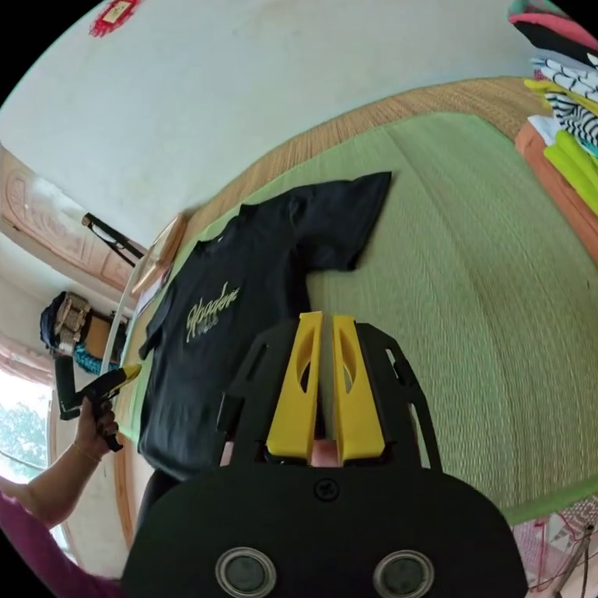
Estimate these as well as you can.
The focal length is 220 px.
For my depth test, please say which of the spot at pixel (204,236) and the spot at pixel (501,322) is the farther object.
the spot at pixel (204,236)
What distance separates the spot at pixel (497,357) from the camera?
16.6 centimetres
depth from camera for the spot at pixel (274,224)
53.2 centimetres
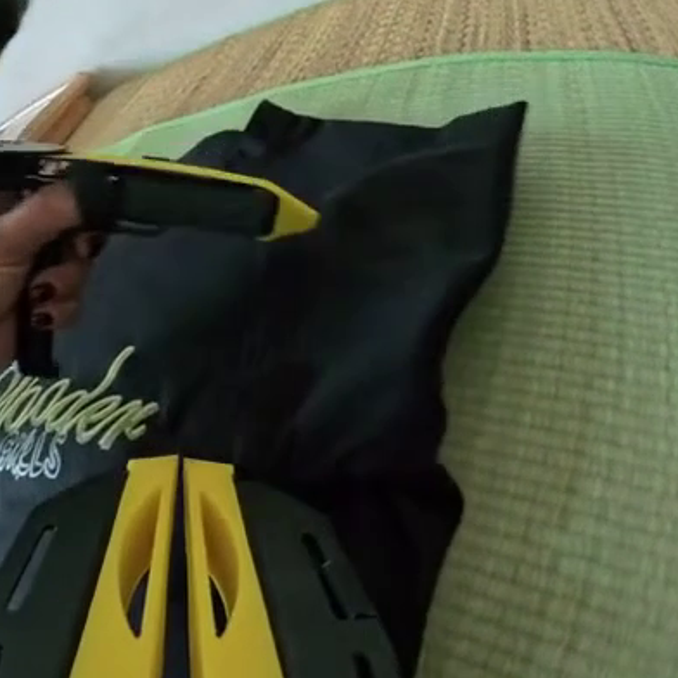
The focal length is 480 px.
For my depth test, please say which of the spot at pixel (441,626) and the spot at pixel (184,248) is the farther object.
the spot at pixel (184,248)
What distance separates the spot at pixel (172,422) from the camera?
26.9 centimetres
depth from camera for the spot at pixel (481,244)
27.7 centimetres
